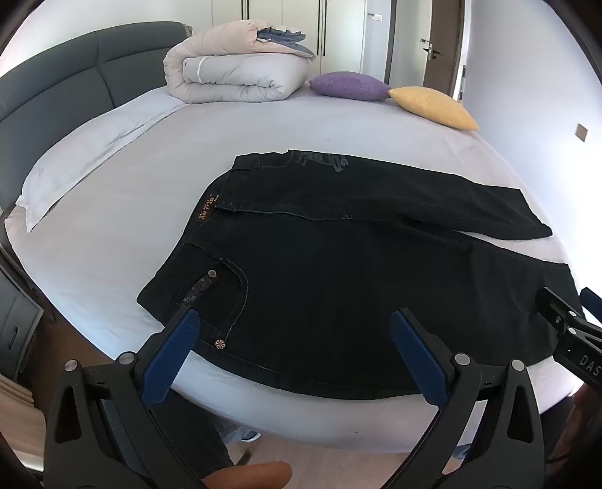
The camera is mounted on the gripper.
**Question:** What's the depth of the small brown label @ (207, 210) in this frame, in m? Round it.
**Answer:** 0.33m

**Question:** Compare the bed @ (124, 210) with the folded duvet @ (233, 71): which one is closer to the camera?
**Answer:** the bed

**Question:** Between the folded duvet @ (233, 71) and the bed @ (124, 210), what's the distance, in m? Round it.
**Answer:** 0.79m

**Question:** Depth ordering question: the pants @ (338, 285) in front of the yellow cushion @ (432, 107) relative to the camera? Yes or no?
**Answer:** yes

